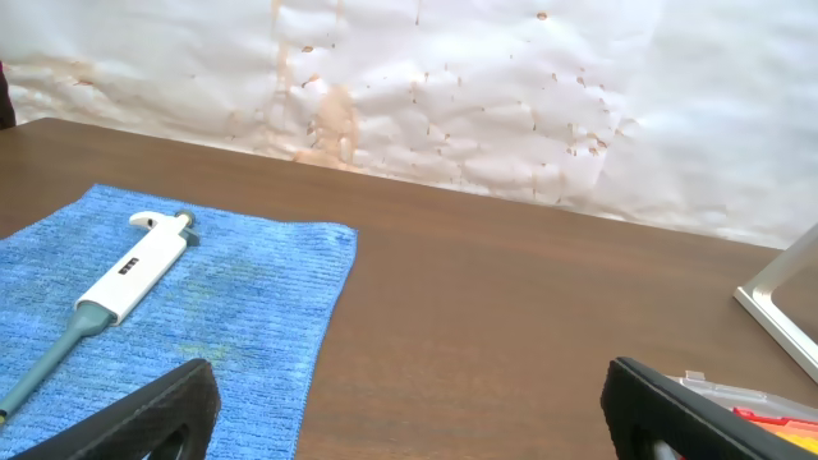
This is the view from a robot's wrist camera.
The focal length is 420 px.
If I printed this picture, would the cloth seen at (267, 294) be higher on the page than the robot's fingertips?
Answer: Yes
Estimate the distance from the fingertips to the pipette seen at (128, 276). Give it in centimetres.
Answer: 30.0cm
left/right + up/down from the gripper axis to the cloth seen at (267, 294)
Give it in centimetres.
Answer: Left 12.7cm / down 13.1cm
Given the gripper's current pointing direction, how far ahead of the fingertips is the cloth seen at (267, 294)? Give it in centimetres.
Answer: 21.3cm
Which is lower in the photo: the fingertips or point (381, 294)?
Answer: The fingertips
